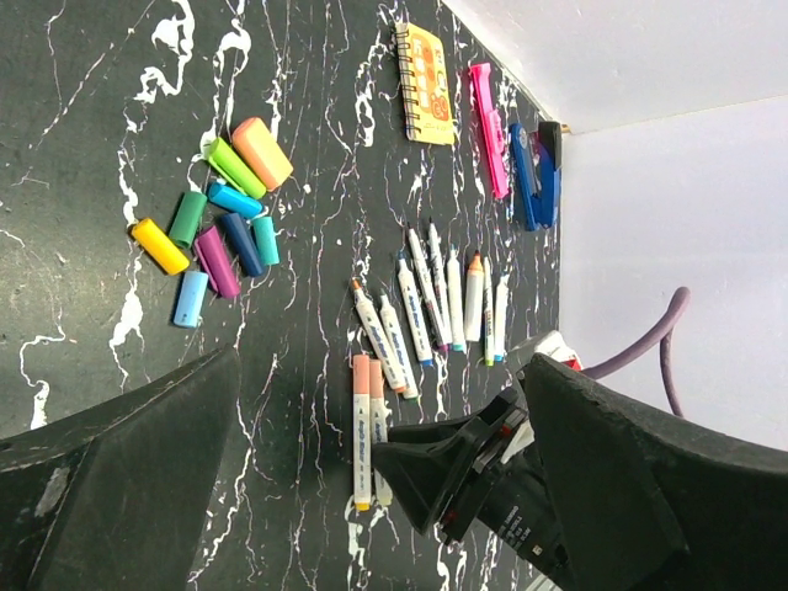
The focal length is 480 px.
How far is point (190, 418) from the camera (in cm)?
11.3
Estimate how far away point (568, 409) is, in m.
0.112
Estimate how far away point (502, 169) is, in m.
0.613
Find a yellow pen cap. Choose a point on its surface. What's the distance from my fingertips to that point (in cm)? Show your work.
Where the fingertips would meet: pixel (379, 360), depth ≈ 14.9 cm
Yellow pen cap: pixel (145, 233), depth ≈ 24.2 cm
Forward = object depth − fingertip depth = 24.2 − 14.9 = 9.3 cm
Right of the fingertips ≈ -11.9 cm
Down from the fingertips ≈ -5.2 cm
Total distance = √(forward² + right² + down²) = √(9.3² + (-11.9)² + (-5.2)²) = 16.0 cm
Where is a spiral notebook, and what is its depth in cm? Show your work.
Position in the image: (420, 49)
Edge pixels: (418, 27), (431, 141)
Size in pixels = √((431 − 418)² + (141 − 27)²) = 115 px
Physical size ≈ 10.4 cm
Distance = focal length × physical size / size in pixels = 480 × 10.4 / 115 = 43.4 cm
